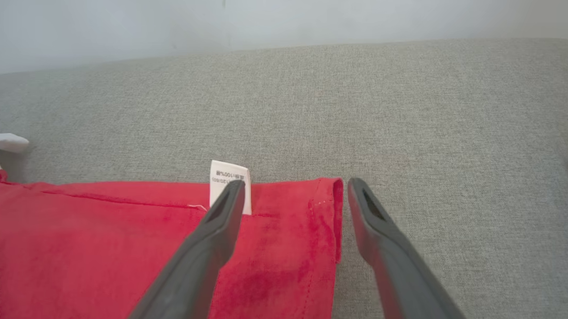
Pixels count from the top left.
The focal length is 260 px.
[INFO] point (84, 234) range from camera: 168 mm.
[INFO] point (236, 67) depth estimate: 285 mm.
[INFO] larger camera distance point (76, 108) or point (191, 242): Point (76, 108).
[INFO] point-to-point distance point (249, 131)–point (76, 108): 189 mm.
[INFO] lens-to-point (249, 131) distance: 216 mm.
[INFO] camera depth of point (51, 6): 440 mm.
[INFO] distance from camera to point (175, 124): 234 mm.
[INFO] point (51, 6) ↔ point (84, 234) distance: 468 mm.
